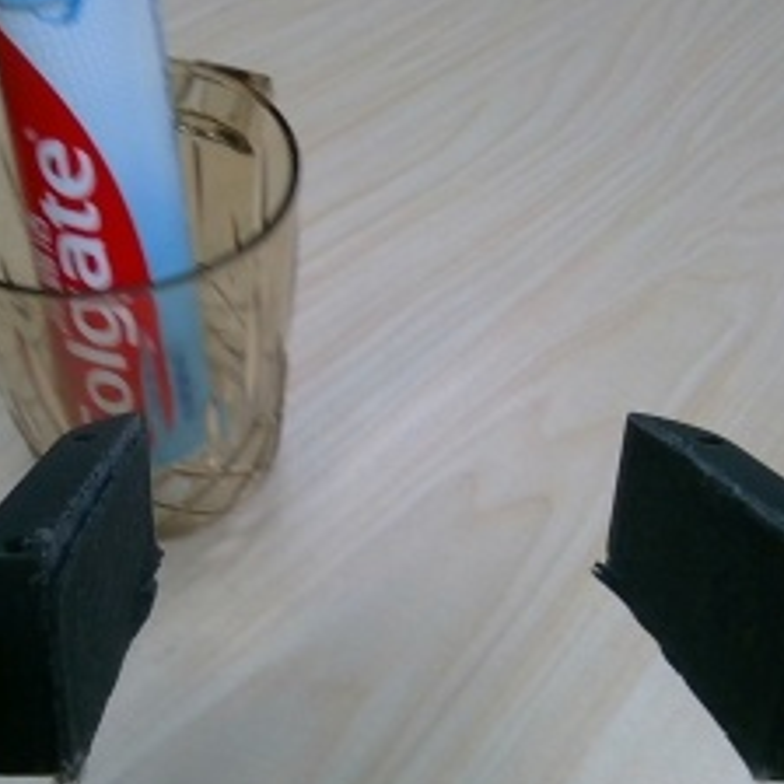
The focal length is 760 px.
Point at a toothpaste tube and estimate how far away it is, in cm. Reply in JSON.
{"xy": [75, 40], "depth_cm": 13.2}
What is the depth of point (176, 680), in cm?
19.2
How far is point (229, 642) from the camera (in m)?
0.198
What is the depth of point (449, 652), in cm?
20.0
